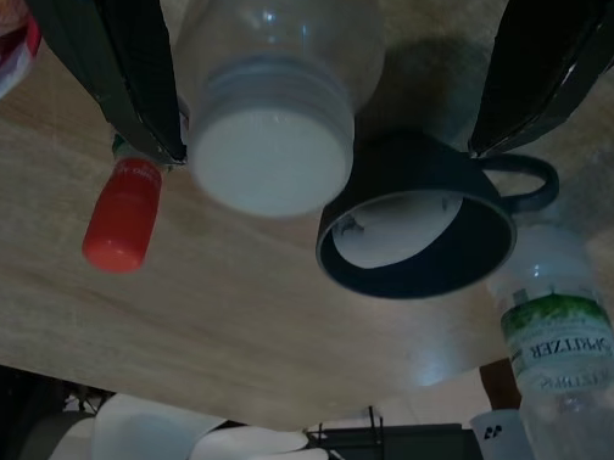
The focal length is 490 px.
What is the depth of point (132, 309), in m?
0.46
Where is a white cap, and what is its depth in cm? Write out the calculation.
Location: (271, 125)
Endpoints: (189, 137), (352, 137)
Size in the image = 352 - 189 = 163 px
Physical size ≈ 3.5 cm
Distance = focal length * physical size / size in the image = 490 * 3.5 / 163 = 10.5 cm
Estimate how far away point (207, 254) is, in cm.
37.7
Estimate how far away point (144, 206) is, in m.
0.22
